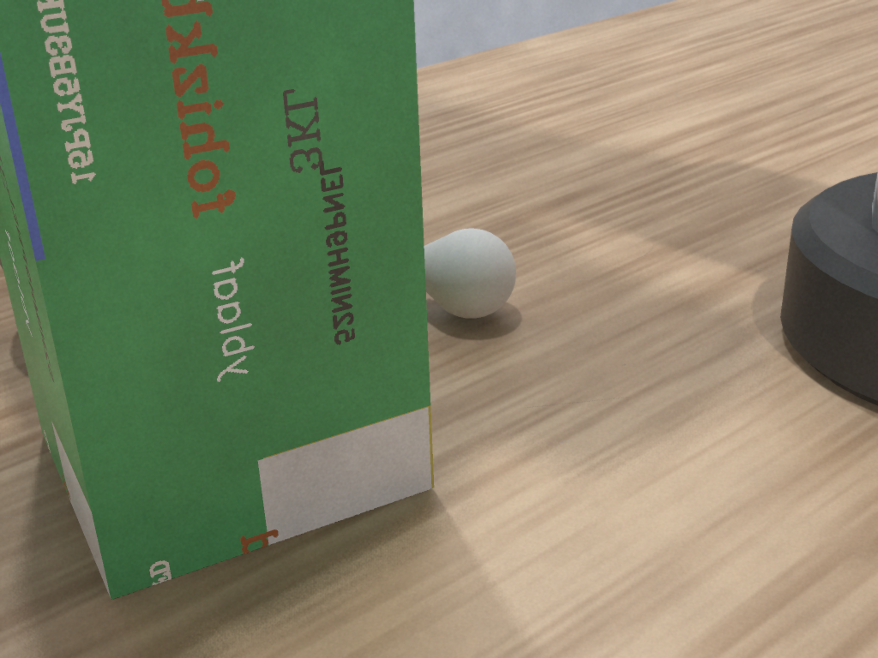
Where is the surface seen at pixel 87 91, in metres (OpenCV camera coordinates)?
(-0.058, -0.039, 0.191)

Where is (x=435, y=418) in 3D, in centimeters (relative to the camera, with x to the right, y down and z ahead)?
(-0.1, 2.3, 29.3)

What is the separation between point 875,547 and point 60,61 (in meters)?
0.187

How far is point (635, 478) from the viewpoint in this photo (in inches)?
10.54

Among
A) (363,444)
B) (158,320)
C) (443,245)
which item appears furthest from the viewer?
(443,245)

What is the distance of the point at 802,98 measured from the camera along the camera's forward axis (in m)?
0.508

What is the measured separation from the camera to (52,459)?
0.282m

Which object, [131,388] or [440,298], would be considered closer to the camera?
[131,388]

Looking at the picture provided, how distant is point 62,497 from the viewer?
0.268 m

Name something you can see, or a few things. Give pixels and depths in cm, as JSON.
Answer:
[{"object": "bulb", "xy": [469, 272], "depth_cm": 32.2}]

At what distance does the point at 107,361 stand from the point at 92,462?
0.85 inches

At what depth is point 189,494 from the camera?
0.768ft

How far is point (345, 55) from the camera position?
210mm

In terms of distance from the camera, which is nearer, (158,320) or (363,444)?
(158,320)

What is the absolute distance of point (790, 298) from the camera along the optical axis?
31.1 cm

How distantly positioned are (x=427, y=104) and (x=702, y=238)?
0.582ft

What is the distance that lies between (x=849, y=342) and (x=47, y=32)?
20.1 centimetres

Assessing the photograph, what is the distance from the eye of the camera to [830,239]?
0.297m
